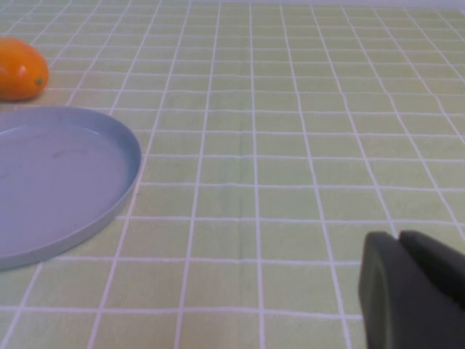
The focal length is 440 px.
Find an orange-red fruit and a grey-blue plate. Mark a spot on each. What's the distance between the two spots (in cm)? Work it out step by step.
Orange-red fruit: at (23, 65), depth ≈ 48.0 cm
Grey-blue plate: at (70, 160), depth ≈ 41.9 cm
Gap in the image plane ≈ 12.7 cm
Depth gap = 48.0 - 41.9 = 6.1 cm
Total distance = √(gap in the image plane² + depth gap²) = √(12.7² + 6.1²) = 14.1 cm
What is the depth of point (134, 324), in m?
0.279
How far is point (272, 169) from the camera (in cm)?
41.4
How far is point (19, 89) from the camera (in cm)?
48.8
